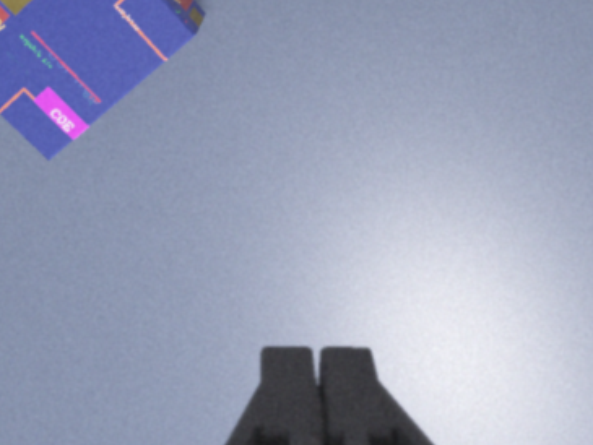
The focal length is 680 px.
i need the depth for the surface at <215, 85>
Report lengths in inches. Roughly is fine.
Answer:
9
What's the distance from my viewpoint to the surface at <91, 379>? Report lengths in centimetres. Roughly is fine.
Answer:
29
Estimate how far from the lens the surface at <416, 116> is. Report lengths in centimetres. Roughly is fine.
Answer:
24
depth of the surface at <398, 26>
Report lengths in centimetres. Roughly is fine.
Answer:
22
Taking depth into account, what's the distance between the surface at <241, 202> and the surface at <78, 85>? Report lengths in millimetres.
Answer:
78
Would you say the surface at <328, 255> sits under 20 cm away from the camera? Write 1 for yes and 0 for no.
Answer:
0
